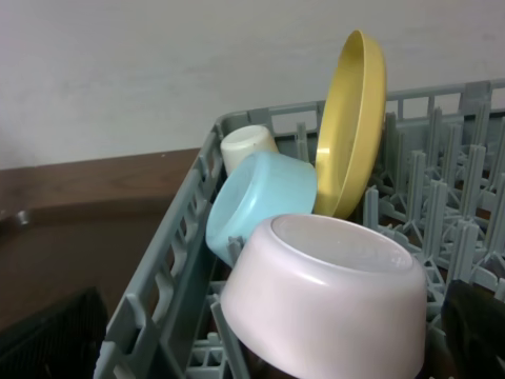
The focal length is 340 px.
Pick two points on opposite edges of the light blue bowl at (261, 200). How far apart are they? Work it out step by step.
Actual size: about 10.7 cm
Edge pixels: (207, 233), (309, 164)
Size in the image = sqrt((309 - 207)^2 + (233 - 164)^2) = 123 px
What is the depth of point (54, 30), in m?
0.558
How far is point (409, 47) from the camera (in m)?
0.530
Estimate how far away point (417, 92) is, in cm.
43.8
